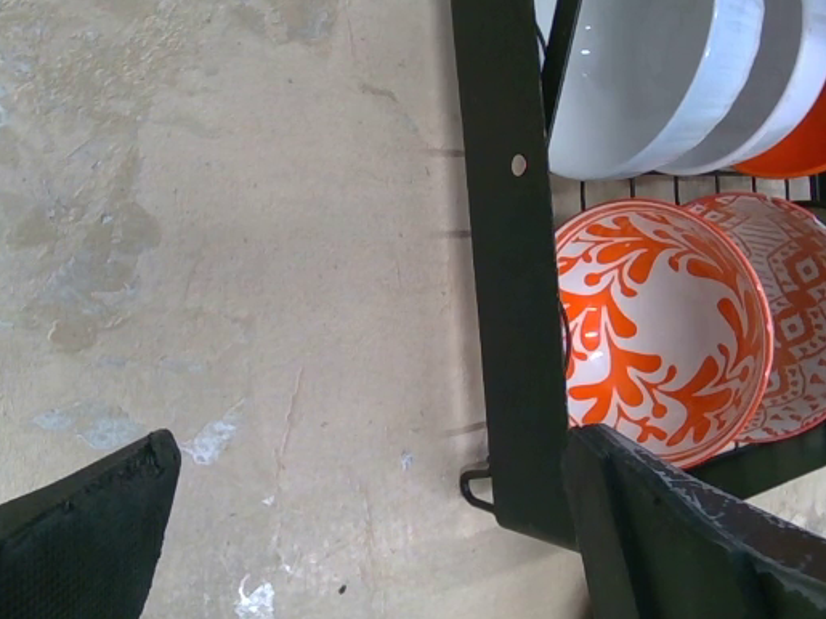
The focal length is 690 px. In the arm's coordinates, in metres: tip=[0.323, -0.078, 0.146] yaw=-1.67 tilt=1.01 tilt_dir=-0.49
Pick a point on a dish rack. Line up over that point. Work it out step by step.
Dish rack: at (510, 254)
Where the gripper would land: (214, 408)
Gap right in the picture ~ 0.104 m
Gap up in the picture ~ 0.061 m
Picture right, in the arm's axes = (cos(yaw), sin(yaw)) = (cos(-1.67), sin(-1.67)) = (-0.099, -0.995)
Picture up, in the arm's axes = (-sin(yaw), cos(yaw)) = (0.995, -0.099)
Move = gap right * picture right + gap up * picture up = 0.104 * (-0.099, -0.995) + 0.061 * (0.995, -0.099) = (0.050, -0.110) m
Goal = tip + move = (0.323, -0.078) + (0.050, -0.110) = (0.373, -0.188) m
Distance to move = sqrt(0.050**2 + (-0.110)**2) = 0.121 m
Already lined up (within 0.02 m)? 0.121 >= 0.02, so no
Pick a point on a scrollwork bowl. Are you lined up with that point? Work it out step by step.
Scrollwork bowl: at (659, 335)
Where the gripper would land: (214, 408)
Gap right in the picture ~ 0.196 m
Gap up in the picture ~ 0.031 m
Picture right, in the arm's axes = (cos(yaw), sin(yaw)) = (cos(-1.67), sin(-1.67)) = (-0.099, -0.995)
Picture up, in the arm's axes = (-sin(yaw), cos(yaw)) = (0.995, -0.099)
Move = gap right * picture right + gap up * picture up = 0.196 * (-0.099, -0.995) + 0.031 * (0.995, -0.099) = (0.011, -0.198) m
Goal = tip + move = (0.323, -0.078) + (0.011, -0.198) = (0.334, -0.276) m
Distance to move = sqrt(0.011**2 + (-0.198)**2) = 0.198 m
Lined up (within 0.02 m)? 0.198 >= 0.02, so no
